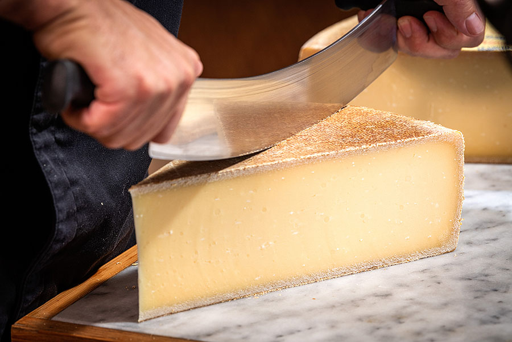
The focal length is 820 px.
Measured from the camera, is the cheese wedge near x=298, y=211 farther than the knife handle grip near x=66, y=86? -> Yes.
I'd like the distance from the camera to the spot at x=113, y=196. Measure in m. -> 0.70
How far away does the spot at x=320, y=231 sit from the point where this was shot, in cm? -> 72
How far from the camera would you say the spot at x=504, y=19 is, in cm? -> 70
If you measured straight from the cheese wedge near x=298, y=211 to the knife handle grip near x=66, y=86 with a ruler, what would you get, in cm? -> 27
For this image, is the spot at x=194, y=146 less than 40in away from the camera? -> Yes.
